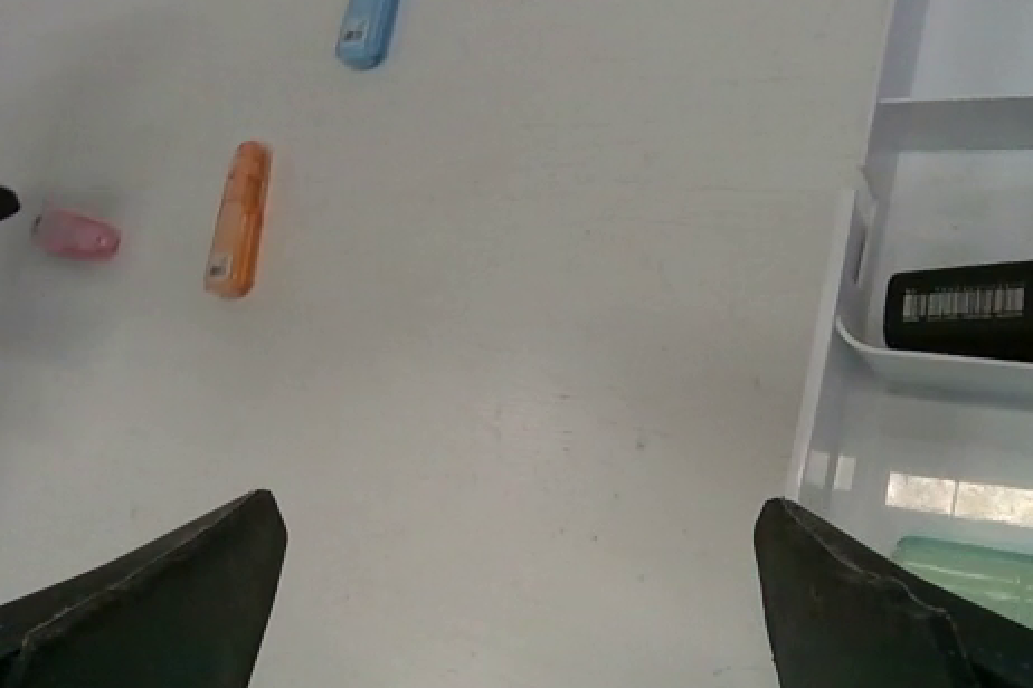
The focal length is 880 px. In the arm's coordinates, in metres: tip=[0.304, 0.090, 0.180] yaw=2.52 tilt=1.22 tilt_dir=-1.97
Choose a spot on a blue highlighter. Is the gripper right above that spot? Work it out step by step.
Blue highlighter: at (367, 25)
Where the gripper would land: (790, 589)
Gap right in the image ≈ -0.185 m
Gap up in the image ≈ 0.277 m
Image right, in the arm's axes = (cos(yaw), sin(yaw)) = (cos(2.52), sin(2.52)) = (-0.813, 0.582)
Image up, in the arm's axes = (-sin(yaw), cos(yaw)) = (-0.582, -0.813)
Move = gap right × image right + gap up × image up = -0.185 × (-0.813, 0.582) + 0.277 × (-0.582, -0.813) = (-0.011, -0.333) m
Goal = tip + move = (0.304, 0.090) + (-0.011, -0.333) = (0.293, -0.243) m
Length of the move = √((-0.011)² + (-0.333)²) = 0.333 m
Lined up (within 0.02 m)? 0.333 ≥ 0.02, so no
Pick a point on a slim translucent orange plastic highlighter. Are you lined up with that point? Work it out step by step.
Slim translucent orange plastic highlighter: at (244, 197)
Where the gripper would land: (790, 589)
Gap right in the image ≈ -0.268 m
Gap up in the image ≈ 0.208 m
Image right, in the arm's axes = (cos(yaw), sin(yaw)) = (cos(2.52), sin(2.52)) = (-0.813, 0.582)
Image up, in the arm's axes = (-sin(yaw), cos(yaw)) = (-0.582, -0.813)
Move = gap right × image right + gap up × image up = -0.268 × (-0.813, 0.582) + 0.208 × (-0.582, -0.813) = (0.097, -0.325) m
Goal = tip + move = (0.304, 0.090) + (0.097, -0.325) = (0.401, -0.235) m
Length of the move = √(0.097² + (-0.325)²) = 0.339 m
Lined up (within 0.02 m)? 0.339 ≥ 0.02, so no
